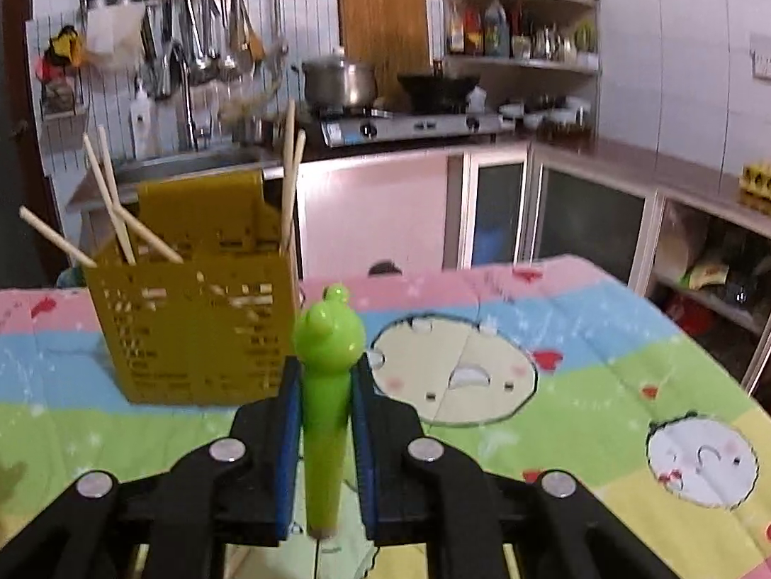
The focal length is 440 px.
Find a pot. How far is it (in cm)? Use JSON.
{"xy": [344, 81], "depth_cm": 130.8}
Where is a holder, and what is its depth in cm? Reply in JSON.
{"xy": [195, 319], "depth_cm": 29.7}
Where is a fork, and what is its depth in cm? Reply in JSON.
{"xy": [326, 397], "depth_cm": 10.9}
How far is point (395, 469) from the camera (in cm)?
7.7
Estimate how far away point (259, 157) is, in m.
1.26
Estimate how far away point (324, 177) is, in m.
1.25
